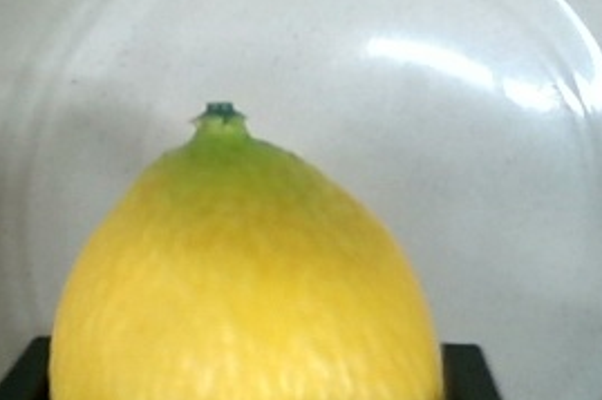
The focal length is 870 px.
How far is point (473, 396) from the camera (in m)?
0.135
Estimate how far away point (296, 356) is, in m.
0.111
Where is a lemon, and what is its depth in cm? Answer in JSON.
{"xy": [247, 385], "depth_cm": 10.8}
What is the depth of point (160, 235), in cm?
12.1
